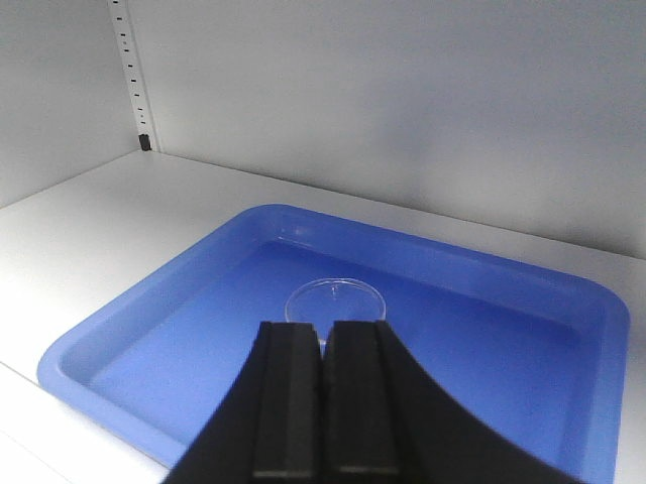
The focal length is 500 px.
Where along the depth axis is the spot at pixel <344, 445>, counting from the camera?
Looks like 7.2 centimeters.

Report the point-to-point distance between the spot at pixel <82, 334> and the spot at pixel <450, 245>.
roughly 29.2 centimeters

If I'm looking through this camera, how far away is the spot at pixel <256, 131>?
Roughly 62.0 centimeters.

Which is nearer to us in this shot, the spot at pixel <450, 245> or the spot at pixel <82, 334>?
The spot at pixel <82, 334> is nearer the lens.

